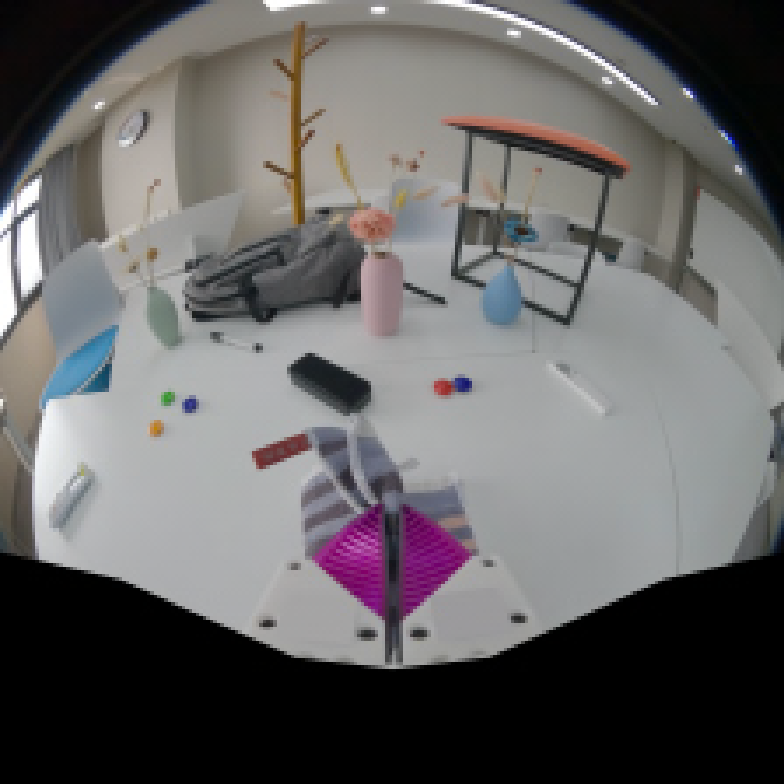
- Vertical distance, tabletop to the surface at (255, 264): 11.1 cm.
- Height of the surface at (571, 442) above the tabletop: 0.0 cm.
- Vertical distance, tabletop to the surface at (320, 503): 2.3 cm.
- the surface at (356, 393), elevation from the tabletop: 3.1 cm.
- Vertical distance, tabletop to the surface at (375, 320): 3.6 cm.
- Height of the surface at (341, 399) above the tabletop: 3.0 cm.
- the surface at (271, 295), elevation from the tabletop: 5.3 cm.
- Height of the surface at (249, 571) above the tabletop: 0.0 cm.
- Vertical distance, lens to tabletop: 32.4 cm.
